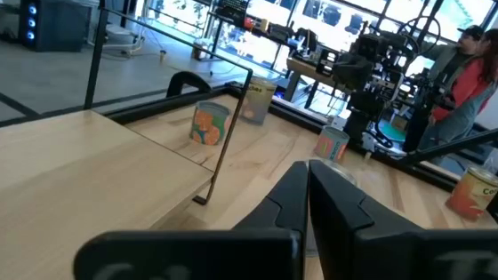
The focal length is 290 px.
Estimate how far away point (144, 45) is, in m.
4.21
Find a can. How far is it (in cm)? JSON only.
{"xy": [479, 185], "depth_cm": 57.5}
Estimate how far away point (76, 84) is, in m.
2.47
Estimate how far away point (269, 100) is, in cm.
65.6
